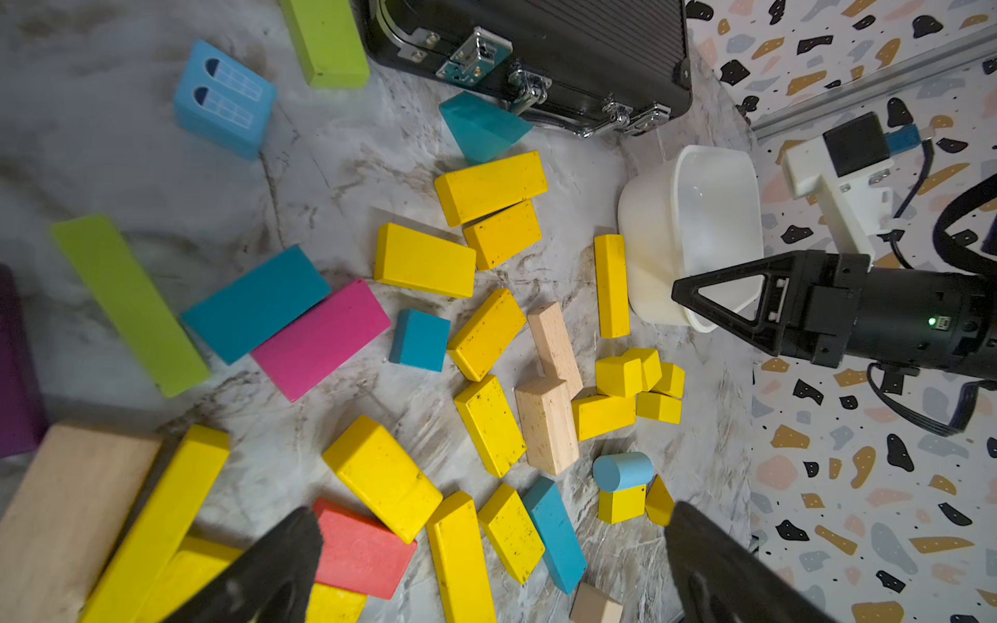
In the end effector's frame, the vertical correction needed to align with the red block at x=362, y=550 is 0.09 metres down.
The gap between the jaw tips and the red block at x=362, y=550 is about 0.12 metres.
